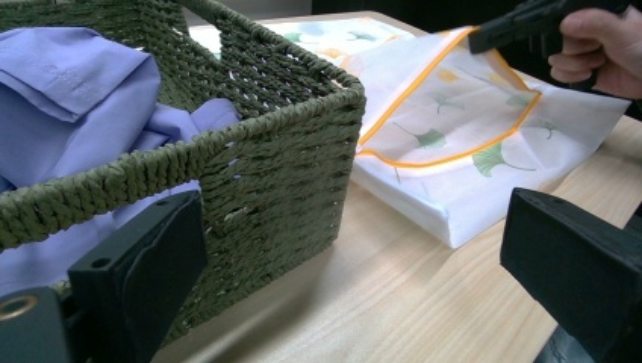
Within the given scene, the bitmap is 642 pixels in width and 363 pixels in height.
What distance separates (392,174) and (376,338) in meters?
0.150

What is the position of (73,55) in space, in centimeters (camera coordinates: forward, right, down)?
(19.8, -15.0, -7.7)

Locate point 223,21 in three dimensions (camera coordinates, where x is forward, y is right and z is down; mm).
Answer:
(233, -70, -114)

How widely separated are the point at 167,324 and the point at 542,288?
0.088 meters

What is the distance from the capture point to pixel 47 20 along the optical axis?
34.3 centimetres

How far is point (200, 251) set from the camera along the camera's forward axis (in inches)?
3.58

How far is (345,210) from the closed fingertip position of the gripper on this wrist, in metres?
0.151

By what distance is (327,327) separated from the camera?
0.193 m

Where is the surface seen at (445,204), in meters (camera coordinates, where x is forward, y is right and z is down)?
(0.282, 0.107, 0.020)

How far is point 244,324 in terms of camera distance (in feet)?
0.617

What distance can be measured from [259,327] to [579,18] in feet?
1.222

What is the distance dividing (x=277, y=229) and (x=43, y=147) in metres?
0.133

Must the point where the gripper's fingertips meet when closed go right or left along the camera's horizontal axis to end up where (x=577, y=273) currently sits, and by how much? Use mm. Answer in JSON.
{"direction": "right", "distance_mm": 44}

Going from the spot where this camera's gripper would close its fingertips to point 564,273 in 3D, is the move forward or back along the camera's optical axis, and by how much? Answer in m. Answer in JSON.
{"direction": "back", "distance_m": 0.041}

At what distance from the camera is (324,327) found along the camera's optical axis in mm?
193

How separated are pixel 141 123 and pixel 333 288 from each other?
0.162 meters

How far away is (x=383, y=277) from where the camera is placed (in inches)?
8.76

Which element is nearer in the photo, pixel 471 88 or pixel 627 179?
pixel 627 179

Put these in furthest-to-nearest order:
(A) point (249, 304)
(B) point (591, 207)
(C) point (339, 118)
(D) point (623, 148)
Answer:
(D) point (623, 148) → (B) point (591, 207) → (A) point (249, 304) → (C) point (339, 118)

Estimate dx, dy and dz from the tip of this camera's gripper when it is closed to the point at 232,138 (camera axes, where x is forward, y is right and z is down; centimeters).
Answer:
(0.6, -4.2, -2.3)

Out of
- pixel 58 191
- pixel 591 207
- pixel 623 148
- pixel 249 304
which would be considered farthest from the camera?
pixel 623 148

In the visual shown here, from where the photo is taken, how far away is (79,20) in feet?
1.182

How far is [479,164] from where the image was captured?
13.10 inches

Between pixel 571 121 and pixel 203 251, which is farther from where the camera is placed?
pixel 571 121

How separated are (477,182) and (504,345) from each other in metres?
0.155

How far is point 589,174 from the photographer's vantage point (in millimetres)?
345
